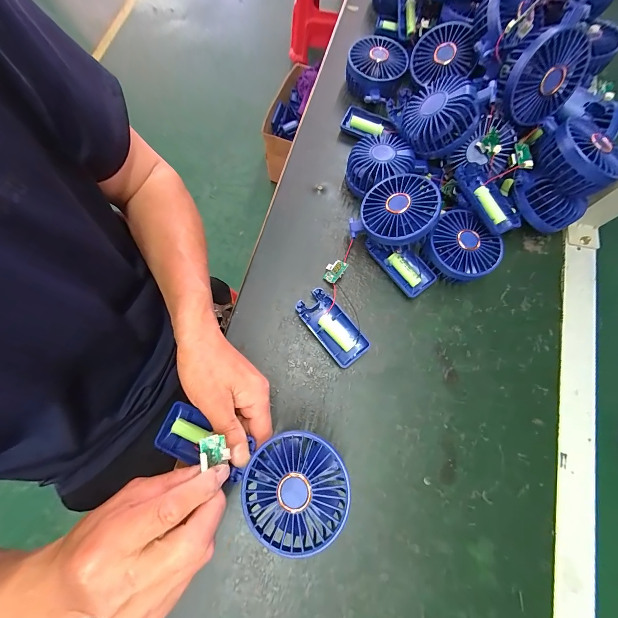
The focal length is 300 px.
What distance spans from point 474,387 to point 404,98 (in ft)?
1.299

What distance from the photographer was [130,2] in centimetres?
158.6

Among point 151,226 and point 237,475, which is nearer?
point 237,475

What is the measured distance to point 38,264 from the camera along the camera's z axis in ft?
0.715

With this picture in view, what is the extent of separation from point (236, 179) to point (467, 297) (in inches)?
44.13

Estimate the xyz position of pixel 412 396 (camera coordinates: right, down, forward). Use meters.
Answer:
(0.119, 0.100, 0.341)

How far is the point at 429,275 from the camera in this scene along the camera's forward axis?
14.62 inches

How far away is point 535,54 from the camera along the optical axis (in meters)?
0.321

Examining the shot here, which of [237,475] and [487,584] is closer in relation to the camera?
[237,475]

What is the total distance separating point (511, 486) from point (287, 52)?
185.6 centimetres

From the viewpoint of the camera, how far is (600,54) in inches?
18.08

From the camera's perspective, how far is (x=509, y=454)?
0.327 meters

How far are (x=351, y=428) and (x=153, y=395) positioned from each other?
9.69 inches

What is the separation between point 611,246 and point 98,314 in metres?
0.805

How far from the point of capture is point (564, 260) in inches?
15.87

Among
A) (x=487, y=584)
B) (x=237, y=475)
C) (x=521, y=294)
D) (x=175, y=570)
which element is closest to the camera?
(x=175, y=570)

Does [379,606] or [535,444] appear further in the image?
[535,444]

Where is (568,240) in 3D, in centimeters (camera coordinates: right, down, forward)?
(35.7, -9.4, 40.7)

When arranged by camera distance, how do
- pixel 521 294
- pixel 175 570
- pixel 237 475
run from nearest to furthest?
pixel 175 570
pixel 237 475
pixel 521 294

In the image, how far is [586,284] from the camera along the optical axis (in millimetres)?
386

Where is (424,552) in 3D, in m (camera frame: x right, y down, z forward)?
(0.116, 0.243, 0.297)

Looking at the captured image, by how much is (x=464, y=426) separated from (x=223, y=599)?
29.7 centimetres

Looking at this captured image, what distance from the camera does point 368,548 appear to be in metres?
0.297
